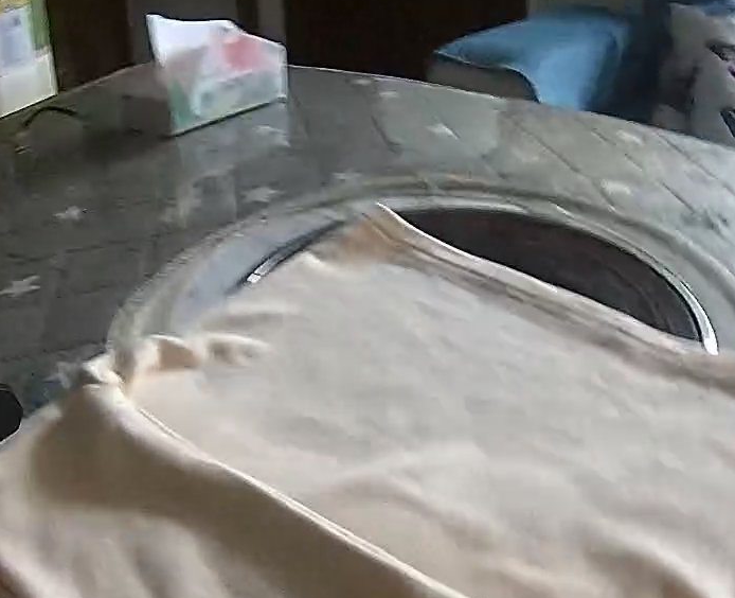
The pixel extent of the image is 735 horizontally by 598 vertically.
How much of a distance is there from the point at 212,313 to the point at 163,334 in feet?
0.086

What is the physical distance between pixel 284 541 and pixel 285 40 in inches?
104.01

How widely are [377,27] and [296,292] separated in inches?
92.54

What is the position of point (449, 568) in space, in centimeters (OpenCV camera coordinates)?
(2.5, 8.3, 23.2)

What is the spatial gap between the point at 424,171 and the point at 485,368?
23.3 centimetres

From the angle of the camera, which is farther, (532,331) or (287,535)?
(532,331)

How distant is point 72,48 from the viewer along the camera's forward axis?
312.1 cm

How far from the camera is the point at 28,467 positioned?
0.843 feet

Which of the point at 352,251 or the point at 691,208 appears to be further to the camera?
the point at 691,208

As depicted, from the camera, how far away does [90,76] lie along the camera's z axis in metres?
3.141

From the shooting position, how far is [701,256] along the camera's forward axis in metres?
0.426

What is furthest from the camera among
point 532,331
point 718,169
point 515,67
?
point 515,67

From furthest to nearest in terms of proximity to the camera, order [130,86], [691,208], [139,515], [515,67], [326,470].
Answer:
[515,67], [130,86], [691,208], [326,470], [139,515]

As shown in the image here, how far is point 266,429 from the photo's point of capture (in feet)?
0.988

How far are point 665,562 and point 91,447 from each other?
20.1 cm

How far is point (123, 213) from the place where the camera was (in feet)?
1.629

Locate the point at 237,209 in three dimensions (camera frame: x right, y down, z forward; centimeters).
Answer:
(-8.1, -5.8, 49.0)

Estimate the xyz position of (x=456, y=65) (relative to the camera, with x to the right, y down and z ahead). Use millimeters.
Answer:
(155, -429, 1383)

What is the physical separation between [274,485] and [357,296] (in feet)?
0.451

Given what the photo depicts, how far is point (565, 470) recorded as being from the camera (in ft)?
0.892

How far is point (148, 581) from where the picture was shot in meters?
0.221

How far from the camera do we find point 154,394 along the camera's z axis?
12.81 inches

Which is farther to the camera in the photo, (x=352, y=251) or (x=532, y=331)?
(x=352, y=251)
